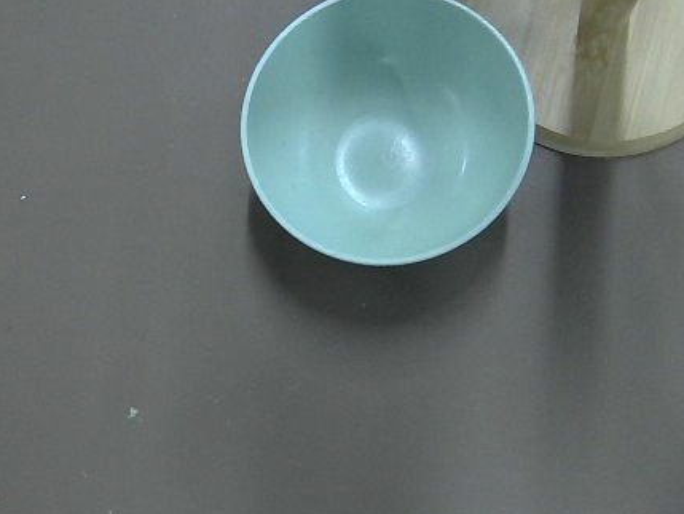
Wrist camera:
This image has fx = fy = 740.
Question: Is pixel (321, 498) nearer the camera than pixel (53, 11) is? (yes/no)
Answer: yes

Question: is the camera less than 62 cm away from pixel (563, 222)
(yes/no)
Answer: yes

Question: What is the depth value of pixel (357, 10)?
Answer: 36 cm

